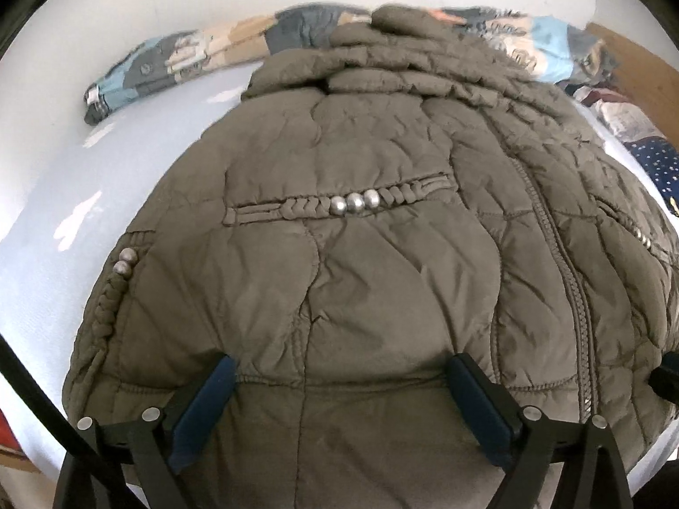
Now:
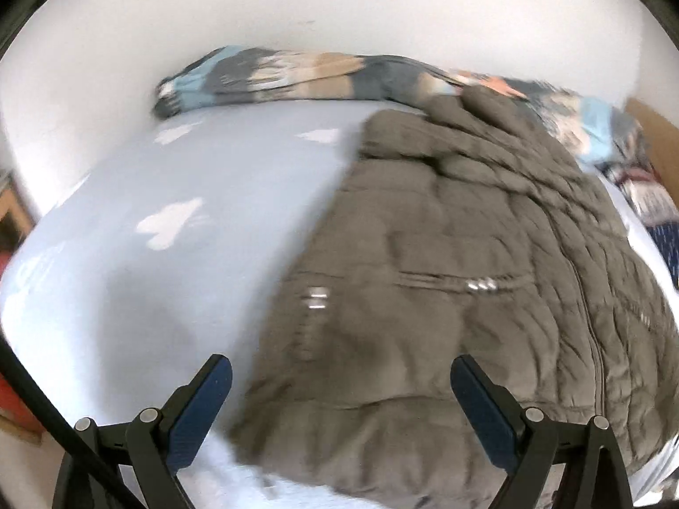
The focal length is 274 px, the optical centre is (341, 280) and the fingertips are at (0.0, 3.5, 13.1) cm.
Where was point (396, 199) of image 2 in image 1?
[252, 126]
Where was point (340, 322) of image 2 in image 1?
[138, 285]
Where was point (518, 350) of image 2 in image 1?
[408, 298]
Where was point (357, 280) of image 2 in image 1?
[168, 229]
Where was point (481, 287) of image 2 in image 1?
[355, 205]
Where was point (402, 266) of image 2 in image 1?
[233, 198]
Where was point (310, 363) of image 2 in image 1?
[108, 339]
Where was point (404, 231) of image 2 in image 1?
[247, 156]
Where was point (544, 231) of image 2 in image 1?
[473, 129]
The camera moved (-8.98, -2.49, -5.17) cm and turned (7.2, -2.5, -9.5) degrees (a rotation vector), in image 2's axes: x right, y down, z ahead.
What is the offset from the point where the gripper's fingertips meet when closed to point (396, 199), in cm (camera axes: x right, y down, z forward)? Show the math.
In image 1: (252, 126)
Lens distortion: too large to triangulate
Depth by eye ≈ 23.8 cm
Right of the camera ≈ 5.0 cm
Down from the camera ≈ -7.4 cm
From the fingertips = (right, down, depth) - fingertips = (5.0, -7.4, 23.8) - (0.0, 3.5, 13.1) = (5.0, -10.9, 10.7) cm
Would closing now pinch that exact spot? no
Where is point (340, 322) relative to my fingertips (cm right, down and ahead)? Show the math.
In image 1: (138, 285)
Lens distortion: too large to triangulate
Depth by eye ≈ 15.8 cm
Right of the camera = (x - centre x) * depth / focal length = (340 - 341) * 15.8 / 274 = -0.1 cm
Down from the camera = (y - centre y) * depth / focal length = (322 - 280) * 15.8 / 274 = 2.4 cm
From the fingertips = (right, down, depth) - fingertips = (-0.1, 2.4, 15.8) - (0.0, 3.5, 13.1) = (-0.1, -1.1, 2.7) cm
Would closing now pinch that exact spot? no
